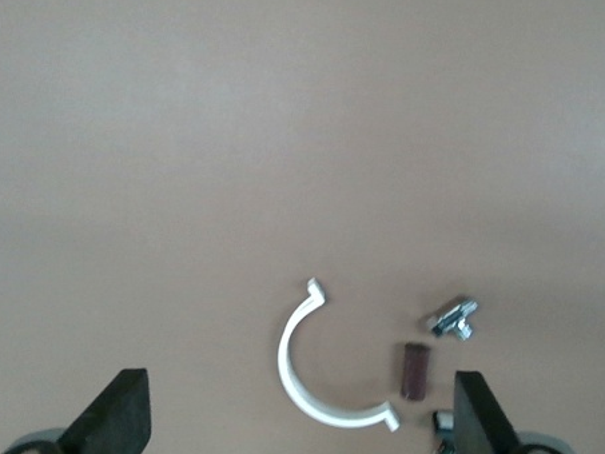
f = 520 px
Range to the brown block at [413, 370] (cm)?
59.1 cm
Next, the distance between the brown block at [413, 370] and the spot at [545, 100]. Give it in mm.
338 mm
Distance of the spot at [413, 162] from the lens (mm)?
580 mm
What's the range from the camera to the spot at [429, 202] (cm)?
58.5 cm
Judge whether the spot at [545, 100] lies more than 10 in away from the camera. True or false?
True
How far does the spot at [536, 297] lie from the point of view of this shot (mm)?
588 mm
